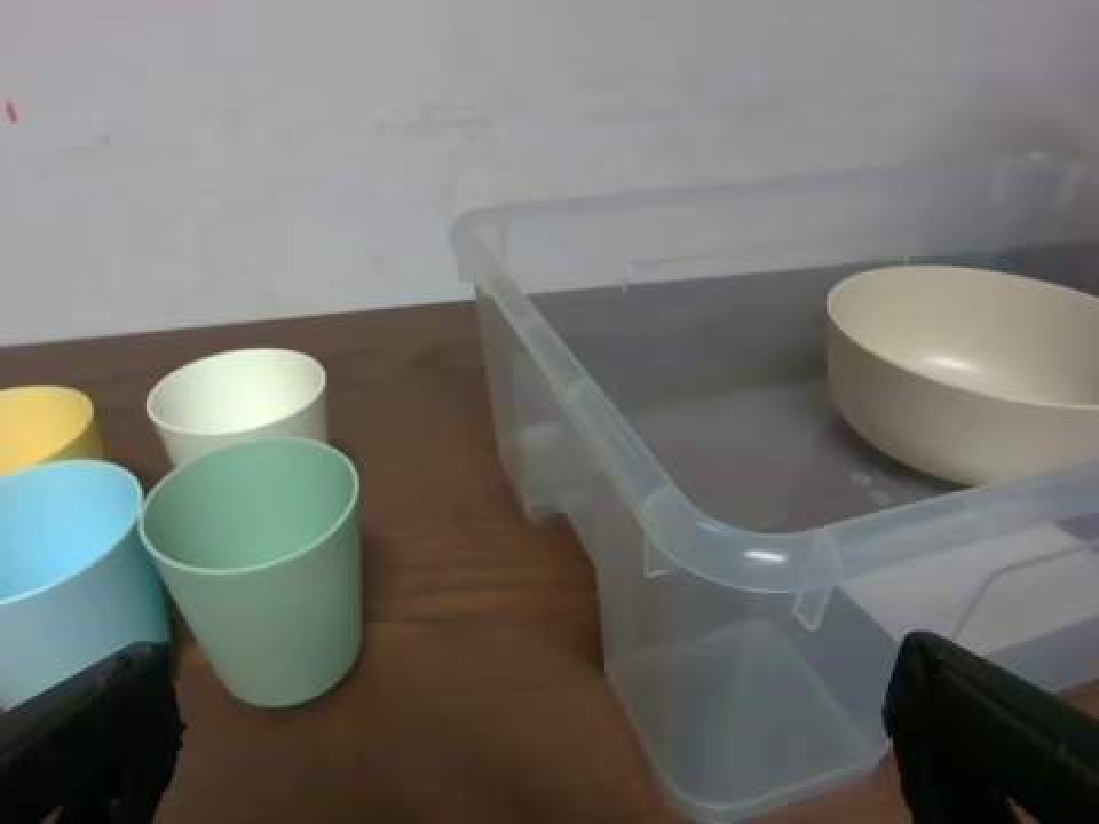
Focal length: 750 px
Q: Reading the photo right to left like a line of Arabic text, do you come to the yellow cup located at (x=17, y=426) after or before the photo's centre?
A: after
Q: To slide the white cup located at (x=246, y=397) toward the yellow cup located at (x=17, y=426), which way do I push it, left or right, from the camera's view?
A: left
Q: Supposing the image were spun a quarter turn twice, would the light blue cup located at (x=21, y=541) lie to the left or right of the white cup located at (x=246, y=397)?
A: right
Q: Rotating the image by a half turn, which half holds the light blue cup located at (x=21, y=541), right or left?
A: right
